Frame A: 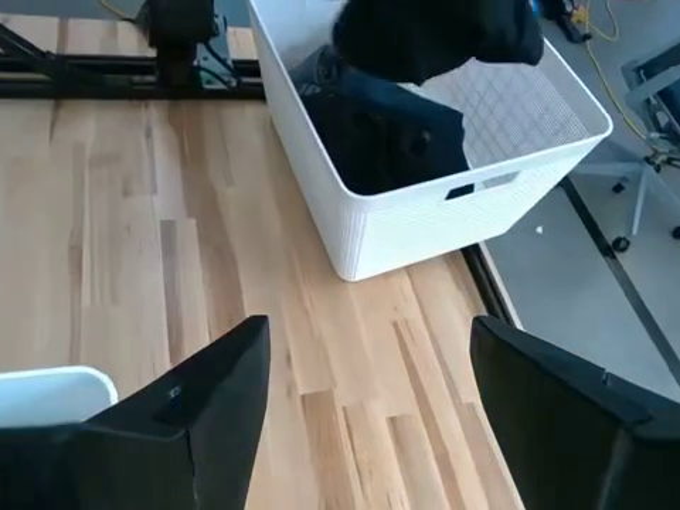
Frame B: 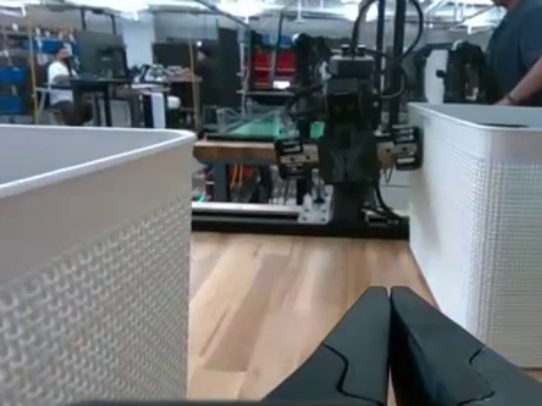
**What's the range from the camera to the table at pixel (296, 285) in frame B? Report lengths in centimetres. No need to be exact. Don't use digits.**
fifty-nine centimetres

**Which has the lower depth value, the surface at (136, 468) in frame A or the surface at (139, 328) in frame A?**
the surface at (136, 468) in frame A

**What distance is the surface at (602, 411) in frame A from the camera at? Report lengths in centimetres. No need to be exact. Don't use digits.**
six centimetres

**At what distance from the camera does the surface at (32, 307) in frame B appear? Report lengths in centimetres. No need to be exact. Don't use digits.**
fifteen centimetres

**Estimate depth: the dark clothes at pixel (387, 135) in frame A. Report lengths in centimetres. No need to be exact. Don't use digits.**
fifty-three centimetres

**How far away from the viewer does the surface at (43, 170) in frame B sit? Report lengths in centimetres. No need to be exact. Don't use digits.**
twenty-five centimetres

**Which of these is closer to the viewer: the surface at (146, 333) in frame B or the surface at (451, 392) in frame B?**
the surface at (451, 392) in frame B

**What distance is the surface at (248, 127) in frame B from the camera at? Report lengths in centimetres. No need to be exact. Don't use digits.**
two hundred twenty-eight centimetres

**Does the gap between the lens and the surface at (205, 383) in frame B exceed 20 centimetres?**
yes

